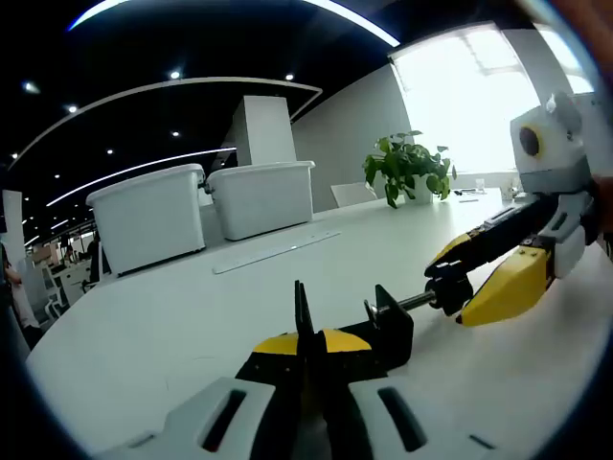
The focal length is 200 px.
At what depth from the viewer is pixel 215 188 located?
23.98 inches

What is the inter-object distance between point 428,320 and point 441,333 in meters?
0.018

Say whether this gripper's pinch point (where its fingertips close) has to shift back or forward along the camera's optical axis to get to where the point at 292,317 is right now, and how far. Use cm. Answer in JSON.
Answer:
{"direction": "forward", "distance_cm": 4.4}

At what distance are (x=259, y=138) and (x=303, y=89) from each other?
1340mm

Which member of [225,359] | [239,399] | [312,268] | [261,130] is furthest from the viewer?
[261,130]

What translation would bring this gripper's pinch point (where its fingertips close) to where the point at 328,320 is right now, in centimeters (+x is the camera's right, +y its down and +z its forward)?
(1.5, 2.1, 3.1)

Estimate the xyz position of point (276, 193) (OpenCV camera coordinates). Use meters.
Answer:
(-0.128, -0.143, 0.704)

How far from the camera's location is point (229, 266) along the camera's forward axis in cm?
36.7

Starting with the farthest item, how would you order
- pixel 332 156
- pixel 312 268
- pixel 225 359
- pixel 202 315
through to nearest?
pixel 332 156, pixel 312 268, pixel 202 315, pixel 225 359

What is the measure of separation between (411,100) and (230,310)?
9.083 feet

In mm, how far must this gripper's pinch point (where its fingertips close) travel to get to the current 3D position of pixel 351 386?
72

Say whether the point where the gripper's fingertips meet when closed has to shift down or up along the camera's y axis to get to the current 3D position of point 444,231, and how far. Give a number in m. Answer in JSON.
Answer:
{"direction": "up", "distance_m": 0.054}

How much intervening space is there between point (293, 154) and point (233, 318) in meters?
3.148

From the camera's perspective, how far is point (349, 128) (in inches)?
114.82

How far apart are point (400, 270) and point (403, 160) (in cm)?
62.5

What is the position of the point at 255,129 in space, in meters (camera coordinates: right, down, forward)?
(-0.844, -1.525, 2.631)

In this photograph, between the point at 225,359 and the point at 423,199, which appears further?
the point at 423,199

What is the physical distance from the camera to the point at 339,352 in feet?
0.244

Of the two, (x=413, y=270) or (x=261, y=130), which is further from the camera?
(x=261, y=130)

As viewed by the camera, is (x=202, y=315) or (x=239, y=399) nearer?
(x=239, y=399)

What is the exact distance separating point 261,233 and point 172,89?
3.015 metres

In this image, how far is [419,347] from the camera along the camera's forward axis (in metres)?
0.100

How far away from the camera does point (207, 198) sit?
2.118ft

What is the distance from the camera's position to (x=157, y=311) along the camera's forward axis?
0.646 feet

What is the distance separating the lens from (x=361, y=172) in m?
2.982

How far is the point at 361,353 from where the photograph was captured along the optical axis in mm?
72

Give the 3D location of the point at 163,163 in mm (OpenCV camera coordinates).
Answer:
(-3652, -1710, 3749)
